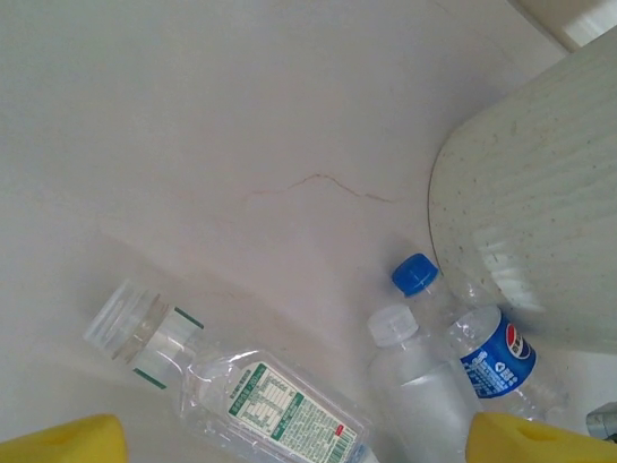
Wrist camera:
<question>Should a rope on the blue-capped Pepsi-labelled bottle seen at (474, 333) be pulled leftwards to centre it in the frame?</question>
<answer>Yes</answer>
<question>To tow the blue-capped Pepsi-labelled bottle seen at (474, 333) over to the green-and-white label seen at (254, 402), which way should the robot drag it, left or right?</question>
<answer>Left</answer>
